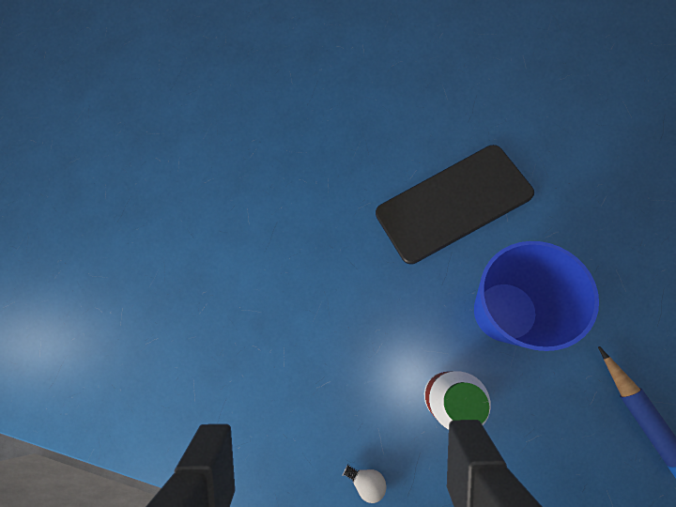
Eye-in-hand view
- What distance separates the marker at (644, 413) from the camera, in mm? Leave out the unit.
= 330
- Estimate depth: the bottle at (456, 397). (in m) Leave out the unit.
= 0.276
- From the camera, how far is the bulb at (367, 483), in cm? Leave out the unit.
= 33.8
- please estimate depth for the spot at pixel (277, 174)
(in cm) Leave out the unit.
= 47.1
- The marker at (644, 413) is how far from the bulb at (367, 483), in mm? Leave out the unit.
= 245
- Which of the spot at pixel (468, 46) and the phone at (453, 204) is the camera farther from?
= spot at pixel (468, 46)
